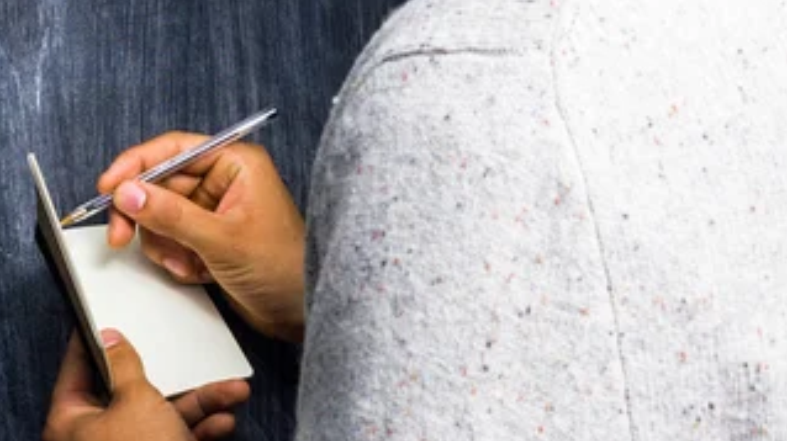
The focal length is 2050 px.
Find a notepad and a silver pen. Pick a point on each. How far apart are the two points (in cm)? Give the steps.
Notepad: at (136, 304), depth: about 120.4 cm
Silver pen: at (173, 163), depth: about 118.0 cm
Difference across the image: about 8.2 cm
Depth difference = 120.4 - 118.0 = 2.4 cm
Distance = sqrt(difference across the image^2 + depth difference^2) = sqrt(8.2^2 + 2.4^2) = 8.5 cm
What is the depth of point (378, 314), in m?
0.826
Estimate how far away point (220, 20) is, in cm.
124.9
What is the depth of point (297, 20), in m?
1.257
